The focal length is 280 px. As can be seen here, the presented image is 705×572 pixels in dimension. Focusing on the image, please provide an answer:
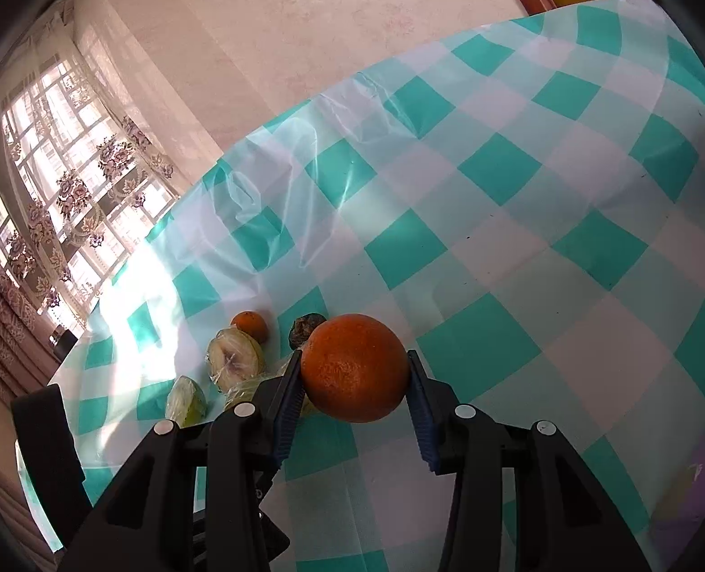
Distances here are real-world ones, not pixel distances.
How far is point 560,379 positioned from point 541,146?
7.36 inches

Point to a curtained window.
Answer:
[59, 207]

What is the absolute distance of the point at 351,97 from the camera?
0.243 m

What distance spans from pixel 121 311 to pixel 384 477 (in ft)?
1.331

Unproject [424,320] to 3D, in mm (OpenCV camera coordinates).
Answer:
(47, 23, 177)

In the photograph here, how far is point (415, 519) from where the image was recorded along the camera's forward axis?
9.1 centimetres

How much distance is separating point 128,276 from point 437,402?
40.0 centimetres

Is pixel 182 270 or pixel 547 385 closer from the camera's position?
pixel 547 385

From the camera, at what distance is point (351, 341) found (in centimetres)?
10.0

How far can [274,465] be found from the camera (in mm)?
63

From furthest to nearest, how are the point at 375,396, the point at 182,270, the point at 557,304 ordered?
the point at 182,270 > the point at 557,304 > the point at 375,396

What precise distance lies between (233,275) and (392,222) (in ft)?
0.600

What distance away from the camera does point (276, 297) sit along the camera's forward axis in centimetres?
28.7

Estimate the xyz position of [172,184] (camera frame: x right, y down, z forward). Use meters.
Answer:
(-0.721, -0.409, 0.888)

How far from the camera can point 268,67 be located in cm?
61.0

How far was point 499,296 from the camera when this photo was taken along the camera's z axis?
15.4 cm

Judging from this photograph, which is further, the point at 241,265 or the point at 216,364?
the point at 241,265

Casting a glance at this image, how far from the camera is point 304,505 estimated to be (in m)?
0.123
